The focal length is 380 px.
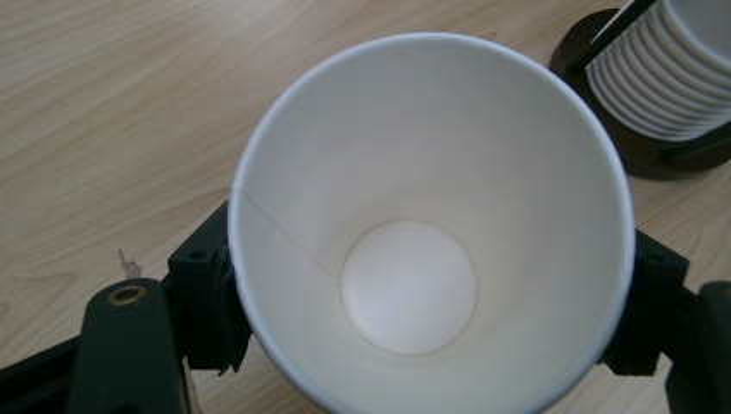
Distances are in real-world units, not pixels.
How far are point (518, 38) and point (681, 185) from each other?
121mm

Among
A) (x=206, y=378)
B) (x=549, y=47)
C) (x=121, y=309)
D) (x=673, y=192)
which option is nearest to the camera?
(x=121, y=309)

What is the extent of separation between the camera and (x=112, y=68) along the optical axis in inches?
7.48

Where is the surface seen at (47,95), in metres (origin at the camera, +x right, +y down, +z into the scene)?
(-0.155, -0.054, 0.181)

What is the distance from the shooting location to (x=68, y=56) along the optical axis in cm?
19.0

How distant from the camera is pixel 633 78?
0.569ft

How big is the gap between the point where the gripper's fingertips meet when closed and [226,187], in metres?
0.098

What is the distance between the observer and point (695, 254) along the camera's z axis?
18.6 centimetres

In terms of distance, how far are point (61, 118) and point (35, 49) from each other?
45mm

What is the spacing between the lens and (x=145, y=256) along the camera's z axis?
0.160m

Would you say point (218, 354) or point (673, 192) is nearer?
point (218, 354)

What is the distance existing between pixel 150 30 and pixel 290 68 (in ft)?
0.257

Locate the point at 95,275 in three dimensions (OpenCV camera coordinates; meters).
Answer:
(-0.113, 0.029, 0.156)

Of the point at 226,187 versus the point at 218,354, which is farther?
the point at 226,187

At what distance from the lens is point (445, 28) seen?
0.726ft

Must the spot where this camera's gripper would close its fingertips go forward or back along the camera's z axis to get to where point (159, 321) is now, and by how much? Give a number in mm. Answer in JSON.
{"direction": "back", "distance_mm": 52}

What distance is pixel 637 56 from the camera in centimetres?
16.9

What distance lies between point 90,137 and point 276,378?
0.142m

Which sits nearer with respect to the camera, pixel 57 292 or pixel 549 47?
pixel 57 292

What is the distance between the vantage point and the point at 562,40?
0.695 ft

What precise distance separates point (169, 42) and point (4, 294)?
13.9 cm

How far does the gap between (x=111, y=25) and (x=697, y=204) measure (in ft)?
1.070

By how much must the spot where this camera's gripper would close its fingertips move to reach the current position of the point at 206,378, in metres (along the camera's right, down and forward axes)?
(-0.073, 0.066, 0.036)

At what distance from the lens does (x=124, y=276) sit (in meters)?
0.157

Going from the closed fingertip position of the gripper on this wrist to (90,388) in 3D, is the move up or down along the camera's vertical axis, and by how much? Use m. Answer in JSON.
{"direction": "down", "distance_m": 0.022}

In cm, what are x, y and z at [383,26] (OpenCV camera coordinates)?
(1.0, -10.5, 21.6)

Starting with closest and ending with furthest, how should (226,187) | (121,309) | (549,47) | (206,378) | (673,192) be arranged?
(121,309) < (206,378) < (226,187) < (673,192) < (549,47)
